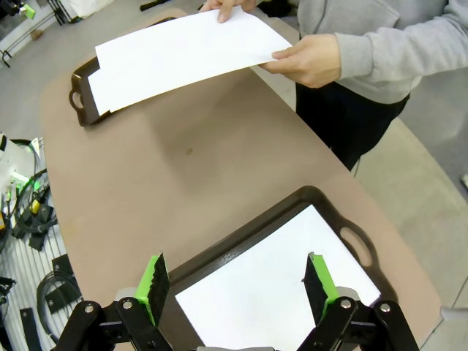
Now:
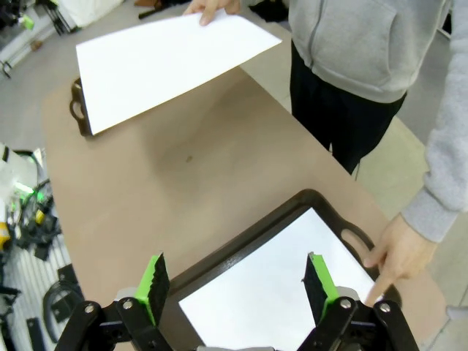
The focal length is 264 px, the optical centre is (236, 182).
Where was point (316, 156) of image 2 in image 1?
[318, 153]
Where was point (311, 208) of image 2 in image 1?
[311, 205]
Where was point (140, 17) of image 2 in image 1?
[142, 8]
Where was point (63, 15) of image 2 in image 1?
[64, 5]
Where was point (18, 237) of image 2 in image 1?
[13, 226]
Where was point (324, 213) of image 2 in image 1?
[324, 210]
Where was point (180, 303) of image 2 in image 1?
[176, 296]
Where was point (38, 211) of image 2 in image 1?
[34, 201]
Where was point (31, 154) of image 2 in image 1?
[28, 143]
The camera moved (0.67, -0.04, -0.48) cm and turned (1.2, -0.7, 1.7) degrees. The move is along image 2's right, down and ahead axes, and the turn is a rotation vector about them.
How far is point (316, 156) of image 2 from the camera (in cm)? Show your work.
Match in image 1: (318, 153)
Lens distortion: small
Without the rotation = (318, 153) rotated by (-1.2, 0.7, -1.7) degrees = (321, 156)
Shift in x = 321 - 316 = 5 px, too small to triangulate
Depth ≈ 52.0 cm
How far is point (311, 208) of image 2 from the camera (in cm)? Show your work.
Match in image 1: (311, 205)
Lens distortion: small
Without the rotation = (311, 205) rotated by (-1.2, 0.7, -1.7) degrees = (315, 208)
Shift in x = 315 - 311 = 4 px, too small to triangulate
Depth ≈ 47.0 cm
